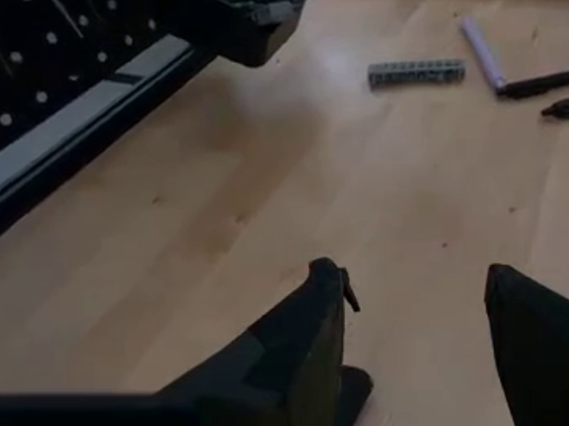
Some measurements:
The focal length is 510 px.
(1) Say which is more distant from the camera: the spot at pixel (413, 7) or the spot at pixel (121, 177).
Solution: spot at pixel (413, 7)
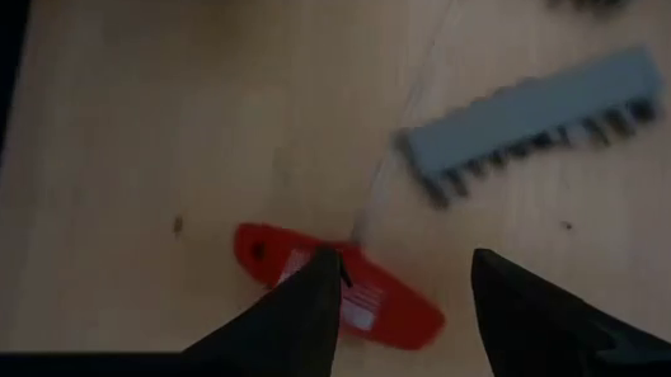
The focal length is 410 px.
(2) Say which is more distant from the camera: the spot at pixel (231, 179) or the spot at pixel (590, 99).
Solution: spot at pixel (231, 179)
